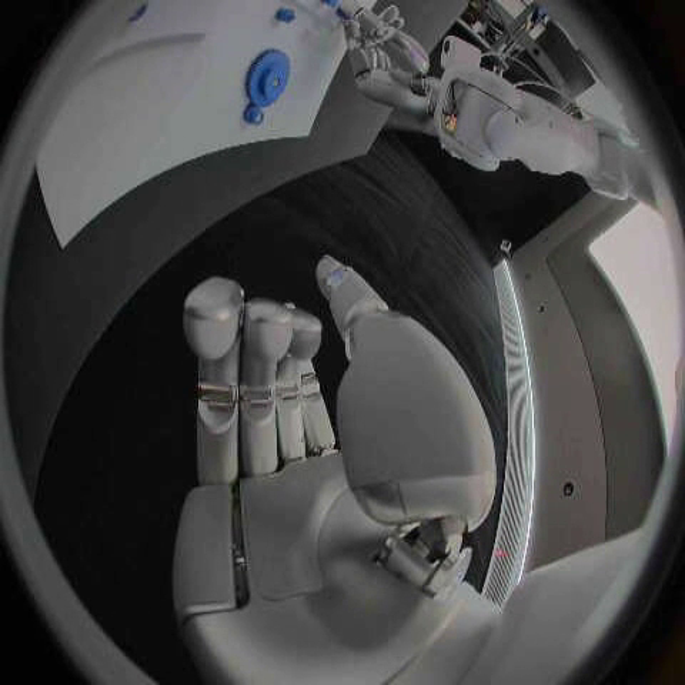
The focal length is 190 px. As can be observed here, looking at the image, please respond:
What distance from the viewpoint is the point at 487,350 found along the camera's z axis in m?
1.36

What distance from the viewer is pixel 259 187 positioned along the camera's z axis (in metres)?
0.30

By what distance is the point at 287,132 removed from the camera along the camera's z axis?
0.775 feet

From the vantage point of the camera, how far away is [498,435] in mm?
1147

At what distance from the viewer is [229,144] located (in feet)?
0.55

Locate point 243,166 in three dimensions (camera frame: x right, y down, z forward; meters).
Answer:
(-0.146, -0.220, 0.231)

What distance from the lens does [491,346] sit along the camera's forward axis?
143.9 centimetres

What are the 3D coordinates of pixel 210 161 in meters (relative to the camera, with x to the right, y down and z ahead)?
(-0.163, -0.185, 0.173)

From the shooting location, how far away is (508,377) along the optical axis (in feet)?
4.87

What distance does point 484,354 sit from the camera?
1.30 metres

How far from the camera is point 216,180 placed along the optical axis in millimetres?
203

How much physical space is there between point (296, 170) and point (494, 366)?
186.9cm

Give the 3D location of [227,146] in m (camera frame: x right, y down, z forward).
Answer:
(-0.135, -0.194, 0.167)
